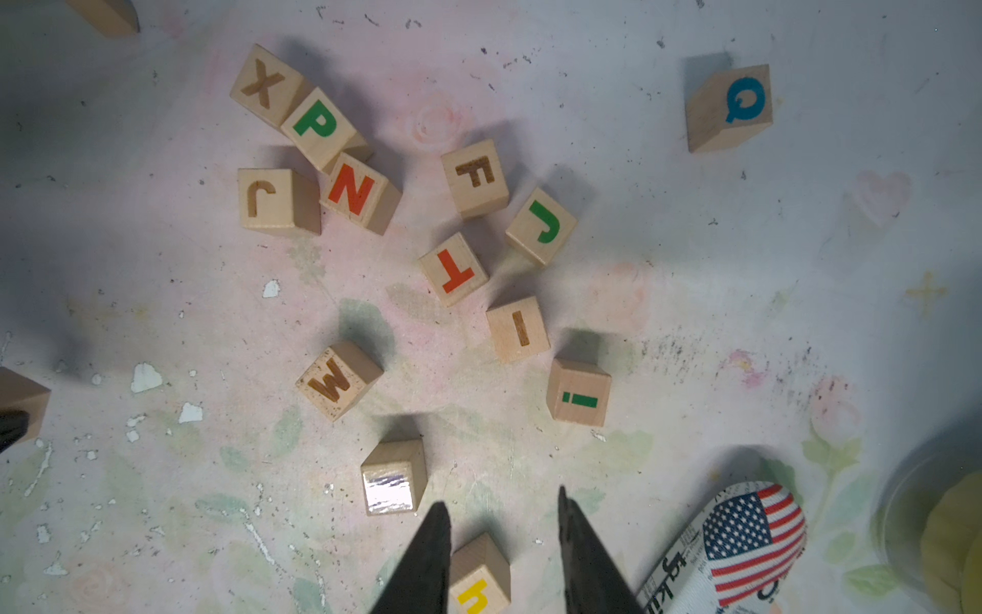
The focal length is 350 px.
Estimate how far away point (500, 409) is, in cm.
22.7
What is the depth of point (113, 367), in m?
0.224
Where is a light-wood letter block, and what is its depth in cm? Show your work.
Location: (342, 374)
Opposite edges: (317, 358), (360, 398)
Span in the image = √((360 - 317)² + (398 - 358)²) = 59 px
Real span ≈ 3.2 cm
Distance = focal length × real span / span in the image = 350 × 3.2 / 59 = 19.0 cm
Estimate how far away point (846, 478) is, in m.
0.231
